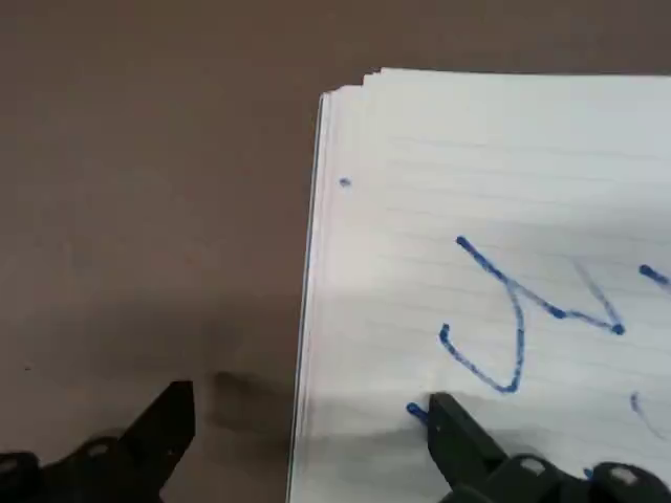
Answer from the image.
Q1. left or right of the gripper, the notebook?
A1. Right.

